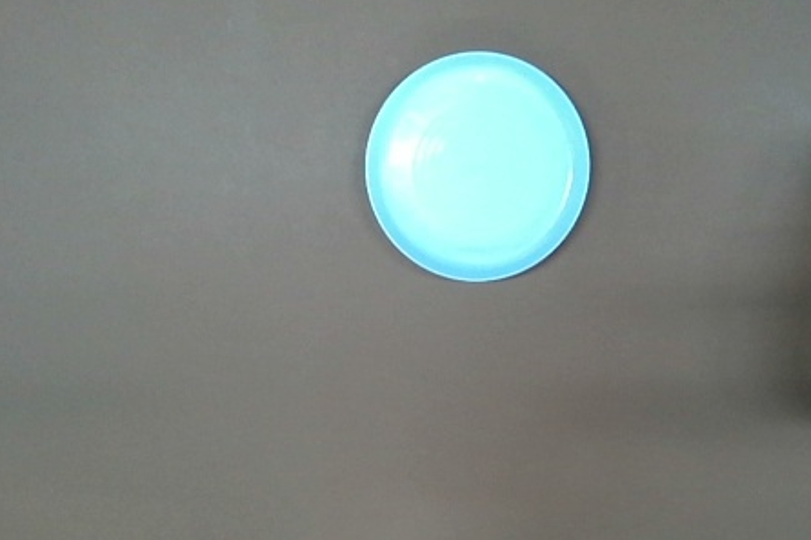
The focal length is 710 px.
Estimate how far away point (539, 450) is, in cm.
63.5
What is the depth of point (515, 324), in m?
0.616
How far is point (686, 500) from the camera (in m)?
0.634
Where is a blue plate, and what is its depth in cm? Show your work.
Pixel: (477, 153)
Opposite edges: (477, 53), (477, 280)
Apparent size = 280 - 53 = 227 px
Physical size: about 18.3 cm
Depth = focal length * physical size / apparent size = 710 * 18.3 / 227 = 57.2 cm
